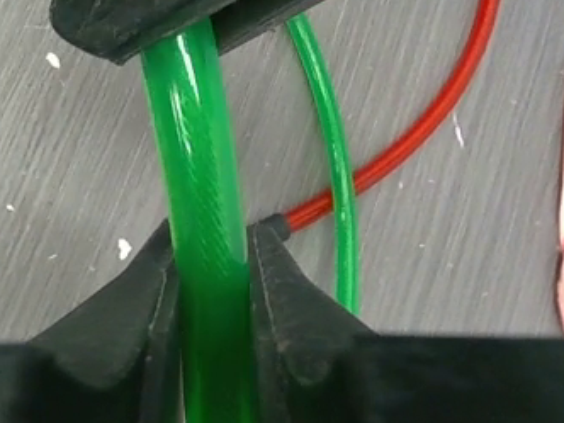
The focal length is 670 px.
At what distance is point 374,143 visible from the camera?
0.430 metres

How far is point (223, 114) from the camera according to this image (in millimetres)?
102

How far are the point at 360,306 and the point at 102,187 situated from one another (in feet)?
0.584

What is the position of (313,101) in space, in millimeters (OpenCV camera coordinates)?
(19, -68, 409)

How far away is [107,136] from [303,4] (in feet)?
0.881

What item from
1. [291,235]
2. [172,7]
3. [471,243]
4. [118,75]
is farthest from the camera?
[471,243]

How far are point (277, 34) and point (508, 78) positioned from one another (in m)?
0.185

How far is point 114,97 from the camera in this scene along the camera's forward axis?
353 mm

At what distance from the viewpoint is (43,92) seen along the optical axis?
33.5 centimetres

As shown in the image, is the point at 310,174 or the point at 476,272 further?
the point at 476,272

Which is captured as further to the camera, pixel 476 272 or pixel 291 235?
pixel 476 272

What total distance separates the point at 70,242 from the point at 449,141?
259 millimetres

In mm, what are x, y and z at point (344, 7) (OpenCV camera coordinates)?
(39, -130, 419)

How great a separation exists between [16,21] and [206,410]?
0.917ft

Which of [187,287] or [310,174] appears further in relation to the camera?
[310,174]

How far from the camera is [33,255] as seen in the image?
33.5cm

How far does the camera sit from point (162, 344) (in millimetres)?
84

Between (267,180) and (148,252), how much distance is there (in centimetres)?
27.6

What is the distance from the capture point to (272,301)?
98 millimetres

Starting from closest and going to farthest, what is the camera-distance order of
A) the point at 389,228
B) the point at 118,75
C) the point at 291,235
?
the point at 118,75 → the point at 291,235 → the point at 389,228

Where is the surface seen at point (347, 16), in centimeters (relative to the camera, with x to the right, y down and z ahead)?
(4.1, -12.4, 42.1)

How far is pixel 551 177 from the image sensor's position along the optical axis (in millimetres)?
502

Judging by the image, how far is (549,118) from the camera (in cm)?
50.2
